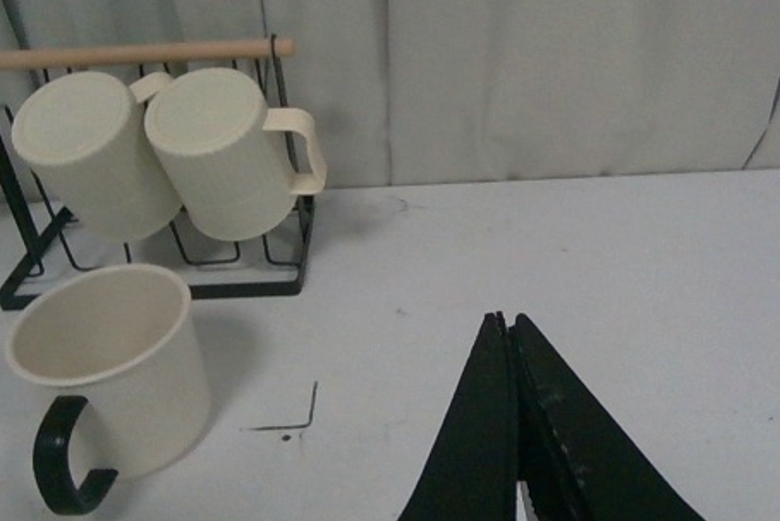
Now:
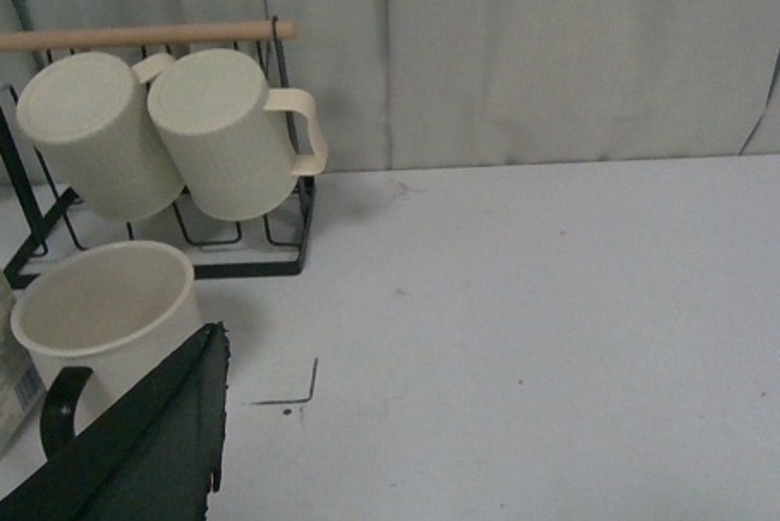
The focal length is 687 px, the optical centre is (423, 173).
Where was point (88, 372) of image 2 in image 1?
[82, 401]
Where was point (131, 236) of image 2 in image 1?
[128, 257]
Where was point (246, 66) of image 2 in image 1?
[244, 85]
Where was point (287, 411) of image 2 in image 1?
[286, 437]
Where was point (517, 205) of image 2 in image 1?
[519, 222]
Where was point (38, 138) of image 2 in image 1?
[33, 159]
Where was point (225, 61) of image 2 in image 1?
[224, 80]
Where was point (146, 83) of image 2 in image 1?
[143, 103]
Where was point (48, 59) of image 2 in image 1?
[45, 78]
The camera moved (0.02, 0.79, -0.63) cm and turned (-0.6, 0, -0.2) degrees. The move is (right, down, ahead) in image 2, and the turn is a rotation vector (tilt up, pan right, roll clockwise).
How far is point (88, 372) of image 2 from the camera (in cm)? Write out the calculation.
In image 1: (82, 401)
Lens distortion: small
Without the rotation = (82, 401) rotated by (0.6, 0, 0.2) degrees = (82, 392)
Shift in y = 392 − 372 = 20 px
Pixels from centre = 392 − 173 = 219 px
Depth = (focal length × move down − pixels from centre × move ahead) / shift = (687 × 0.79 − 219 × (-0.63)) / 20 = (542.73 − (-137.97)) / 20 = 680.7 / 20 = 34.0 cm
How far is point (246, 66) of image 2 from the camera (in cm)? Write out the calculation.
In image 1: (244, 85)
Lens distortion: small
Without the rotation = (244, 85) rotated by (0.6, 0, 0.2) degrees = (244, 77)
Shift in y = 77 − 66 = 11 px
Pixels from centre = 77 − 173 = -96 px
Depth = (focal length × move down − pixels from centre × move ahead) / shift = (687 × 0.79 − (-96) × (-0.63)) / 11 = (542.73 − 60.48) / 11 = 482.25 / 11 = 43.8 cm
